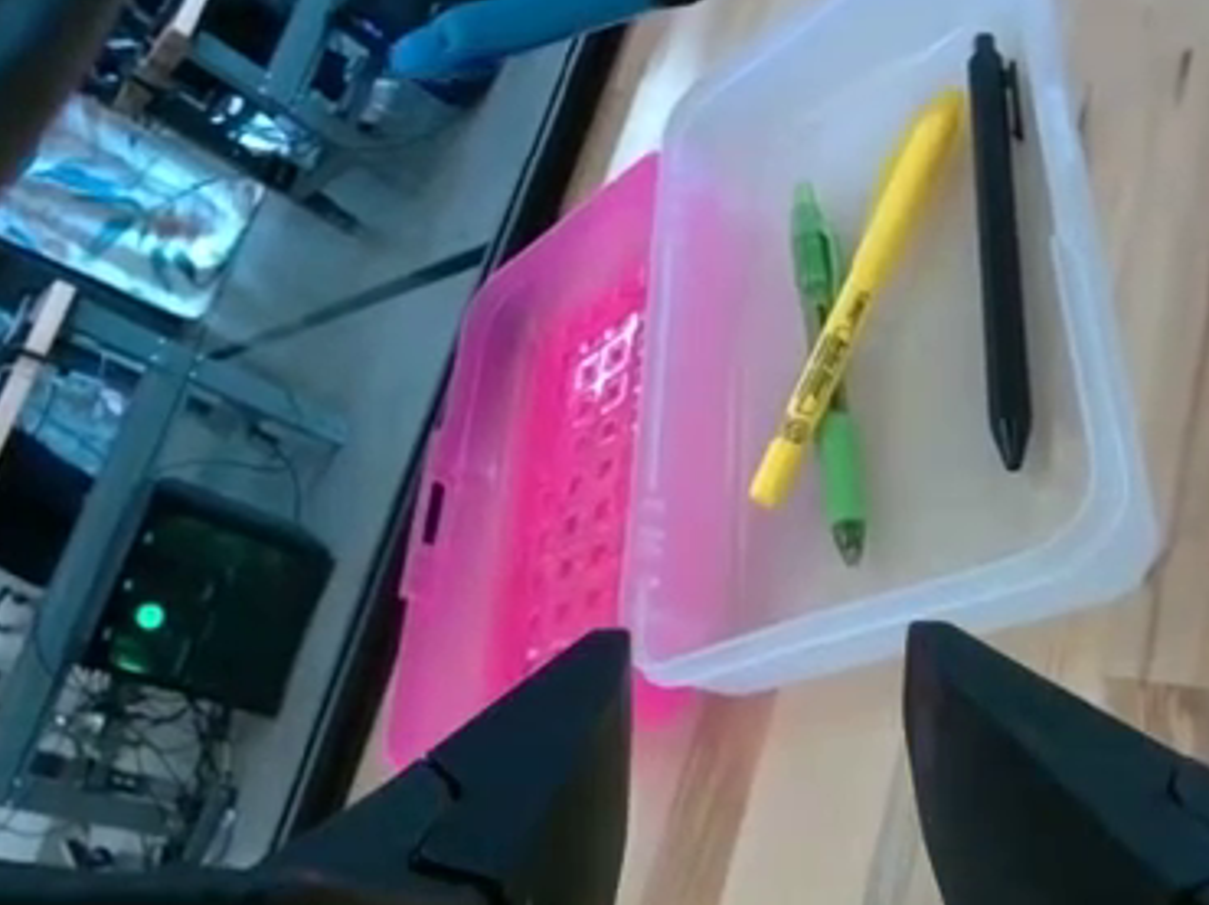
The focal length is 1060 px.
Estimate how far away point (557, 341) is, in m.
0.45
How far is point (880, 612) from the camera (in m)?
0.22
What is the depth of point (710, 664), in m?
0.25
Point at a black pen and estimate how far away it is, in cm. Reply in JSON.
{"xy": [991, 76], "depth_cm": 29.8}
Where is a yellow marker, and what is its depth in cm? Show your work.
Position in the image: (913, 171)
Edges: (767, 504), (948, 91)
Span in pixels = √((948 − 767)² + (504 − 91)²) = 451 px
Physical span ≈ 13.3 cm
Distance from the camera = focal length × physical span / span in pixels = 1060 × 13.3 / 451 = 31.3 cm
